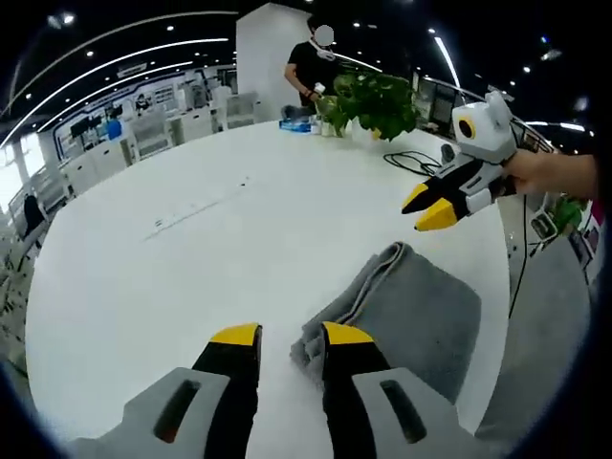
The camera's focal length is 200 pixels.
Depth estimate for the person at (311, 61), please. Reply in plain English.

1.172 m or so.

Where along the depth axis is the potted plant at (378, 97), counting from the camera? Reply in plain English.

I'd estimate 0.535 m.

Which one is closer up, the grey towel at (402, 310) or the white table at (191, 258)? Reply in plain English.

Looks like the grey towel.

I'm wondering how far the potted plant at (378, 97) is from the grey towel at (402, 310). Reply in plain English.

approx 0.661 m

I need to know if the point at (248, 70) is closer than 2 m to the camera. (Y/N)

N.

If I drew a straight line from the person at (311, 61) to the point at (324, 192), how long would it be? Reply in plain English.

They're about 1.467 m apart.

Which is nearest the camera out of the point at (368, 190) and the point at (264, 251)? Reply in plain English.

The point at (264, 251), by the look of it.

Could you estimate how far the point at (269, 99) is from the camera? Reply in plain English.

Depth: 2.614 m.

